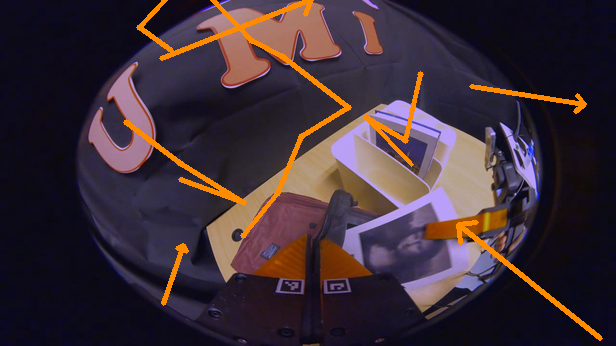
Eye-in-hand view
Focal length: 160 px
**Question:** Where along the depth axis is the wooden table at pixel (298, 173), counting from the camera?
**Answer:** It's roughly 56.9 cm from the lens.

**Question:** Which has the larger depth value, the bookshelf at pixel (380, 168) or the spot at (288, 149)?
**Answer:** The spot at (288, 149) is farther.

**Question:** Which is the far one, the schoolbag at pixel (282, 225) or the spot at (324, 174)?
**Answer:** That's the spot at (324, 174).

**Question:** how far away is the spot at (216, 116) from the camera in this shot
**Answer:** I'd say 29.1 cm.

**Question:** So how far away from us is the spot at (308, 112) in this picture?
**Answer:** Close to 46.1 cm.

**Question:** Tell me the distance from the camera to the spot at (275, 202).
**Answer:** The camera is 38.1 cm from the spot at (275, 202).

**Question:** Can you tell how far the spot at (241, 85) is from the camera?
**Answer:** Depth: 27.0 cm.

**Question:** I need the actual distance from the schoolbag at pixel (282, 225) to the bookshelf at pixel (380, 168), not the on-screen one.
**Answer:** Close to 29.5 cm.

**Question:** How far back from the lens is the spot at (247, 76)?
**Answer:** The depth is 25.4 cm.

